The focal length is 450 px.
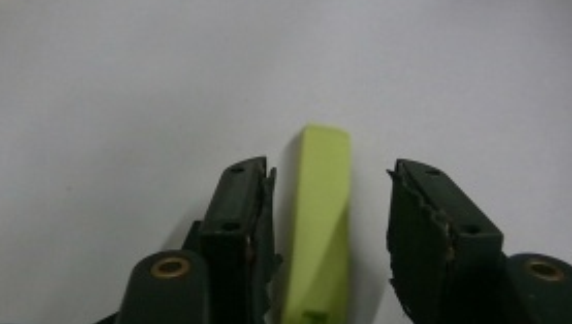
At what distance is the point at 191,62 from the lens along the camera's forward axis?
13.9 centimetres

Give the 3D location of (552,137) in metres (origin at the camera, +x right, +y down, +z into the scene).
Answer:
(0.087, -0.008, 0.145)

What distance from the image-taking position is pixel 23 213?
0.350 feet

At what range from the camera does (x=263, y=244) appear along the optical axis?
8.7cm

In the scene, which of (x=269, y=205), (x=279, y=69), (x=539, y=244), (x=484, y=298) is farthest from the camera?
(x=279, y=69)

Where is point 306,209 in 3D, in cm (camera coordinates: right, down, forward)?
(0.5, 1.1, 10.5)

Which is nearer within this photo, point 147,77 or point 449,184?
point 449,184

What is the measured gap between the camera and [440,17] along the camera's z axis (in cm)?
16.9

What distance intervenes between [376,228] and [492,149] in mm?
50

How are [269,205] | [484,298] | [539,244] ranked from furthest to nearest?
[539,244]
[269,205]
[484,298]

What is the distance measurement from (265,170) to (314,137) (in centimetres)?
1.6

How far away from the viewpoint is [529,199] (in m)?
0.13

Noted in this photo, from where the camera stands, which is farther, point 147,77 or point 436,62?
point 436,62

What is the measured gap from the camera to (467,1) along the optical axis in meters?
0.18

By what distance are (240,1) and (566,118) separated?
11.8 centimetres

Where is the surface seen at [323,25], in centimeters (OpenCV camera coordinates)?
(1.3, -4.7, 15.7)

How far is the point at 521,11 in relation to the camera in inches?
7.03

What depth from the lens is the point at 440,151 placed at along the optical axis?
5.32 inches

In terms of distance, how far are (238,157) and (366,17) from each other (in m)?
0.08

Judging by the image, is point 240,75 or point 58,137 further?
point 240,75

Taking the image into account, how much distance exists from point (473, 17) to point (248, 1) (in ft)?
0.28

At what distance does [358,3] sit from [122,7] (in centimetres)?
8.2

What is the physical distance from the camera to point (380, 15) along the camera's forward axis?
16.5 cm
